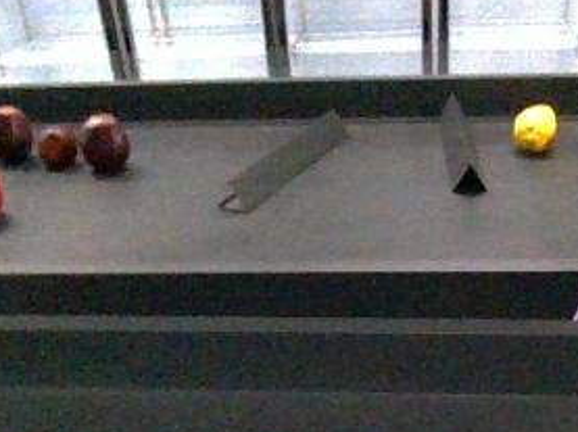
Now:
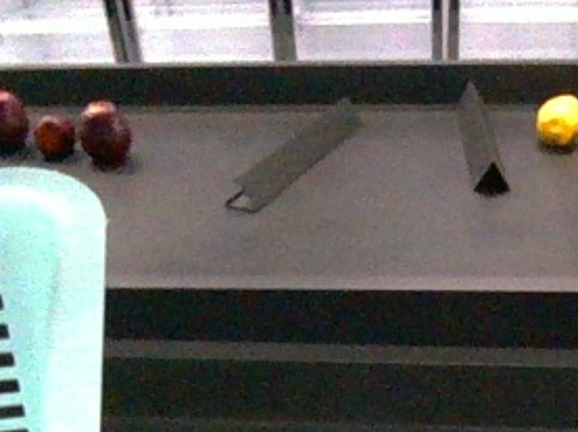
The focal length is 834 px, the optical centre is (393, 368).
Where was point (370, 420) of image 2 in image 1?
[349, 389]
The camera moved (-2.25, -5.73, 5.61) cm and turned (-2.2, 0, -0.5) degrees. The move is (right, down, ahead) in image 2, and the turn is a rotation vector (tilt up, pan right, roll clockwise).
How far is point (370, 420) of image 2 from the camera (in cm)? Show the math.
Match in image 1: (349, 389)
Lens distortion: small
Without the rotation = (349, 389) rotated by (2.2, 0, 0.5) degrees = (349, 357)
Disparity in y = 357 − 420 = -63 px
Pixels from centre = 357 − 368 = -11 px
Depth = (focal length × move down − pixels from centre × move ahead) ÷ disparity = (834 × (-5.73) − (-11) × 5.61) ÷ (-63) = (-4778.82 − (-61.71)) ÷ (-63) = -4717.11 ÷ (-63) = 74.9 cm
